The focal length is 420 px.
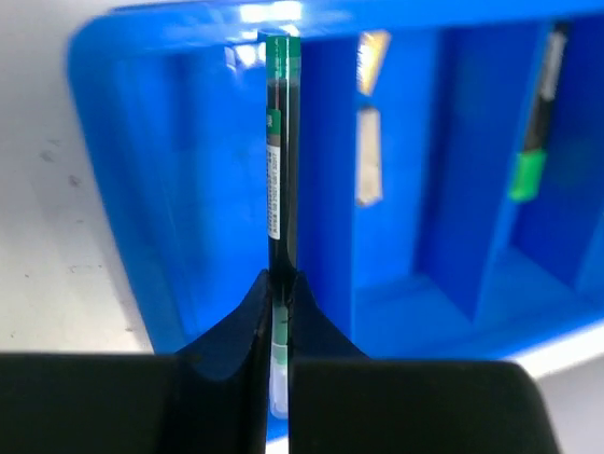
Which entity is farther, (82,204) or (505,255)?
(505,255)

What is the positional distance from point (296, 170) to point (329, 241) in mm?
104

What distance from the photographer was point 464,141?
228 mm

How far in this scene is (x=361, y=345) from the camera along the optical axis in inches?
9.82

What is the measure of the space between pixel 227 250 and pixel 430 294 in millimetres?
138

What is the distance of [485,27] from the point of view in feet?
0.643

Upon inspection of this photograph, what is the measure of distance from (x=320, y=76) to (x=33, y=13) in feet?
0.375

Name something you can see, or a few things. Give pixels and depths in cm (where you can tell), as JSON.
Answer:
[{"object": "tan eraser", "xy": [367, 169], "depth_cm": 23.0}, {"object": "blue tray", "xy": [151, 157]}, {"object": "green band", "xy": [528, 175]}]

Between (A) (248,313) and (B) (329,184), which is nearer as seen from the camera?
(A) (248,313)

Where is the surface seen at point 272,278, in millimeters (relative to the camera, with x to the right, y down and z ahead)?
(-9, 16, 131)

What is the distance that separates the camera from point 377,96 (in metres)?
0.221

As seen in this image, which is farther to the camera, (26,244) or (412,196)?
(412,196)

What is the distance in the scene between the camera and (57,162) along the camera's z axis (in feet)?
0.626

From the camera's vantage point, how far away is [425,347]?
0.245 meters

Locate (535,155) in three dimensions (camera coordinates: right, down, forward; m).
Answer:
(0.145, -0.044, 0.260)

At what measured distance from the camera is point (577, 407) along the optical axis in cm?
50.3

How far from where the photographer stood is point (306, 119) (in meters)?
0.208

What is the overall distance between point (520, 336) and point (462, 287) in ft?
0.142
